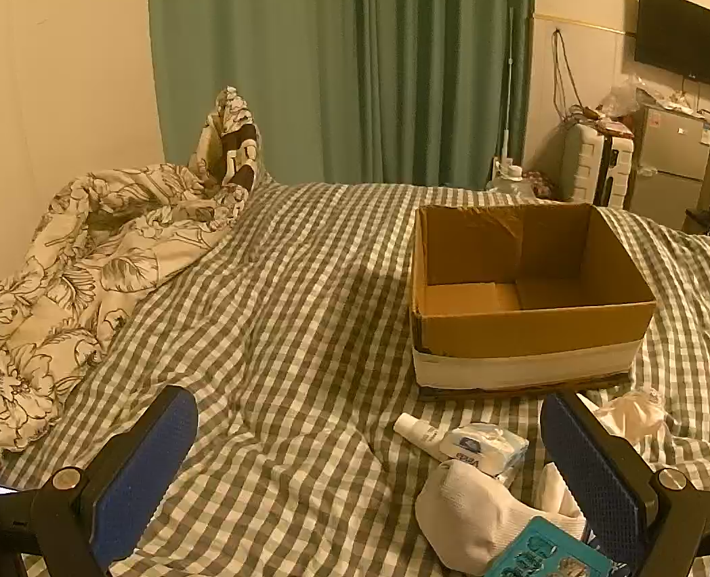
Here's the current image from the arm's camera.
### Who's closer to the camera, the white sock at (473, 513) or the small white tube at (415, 429)? Use a full sentence.
Between the white sock at (473, 513) and the small white tube at (415, 429), the one closer to the camera is the white sock.

### If you measured straight from the floral duvet at (46, 296) to the small white tube at (415, 429) with a ruler, what would you get? Use a full sentence.
The distance of the floral duvet at (46, 296) from the small white tube at (415, 429) is about 465 mm.

### Guess how far pixel (469, 168) is from the lens. Tell me briefly.
Pixel (469, 168) appears at a camera distance of 2270 mm.

### Camera-to-floral duvet at (46, 296) range? Use a full sentence.
Relative to the camera, the floral duvet at (46, 296) sits at a depth of 425 mm.

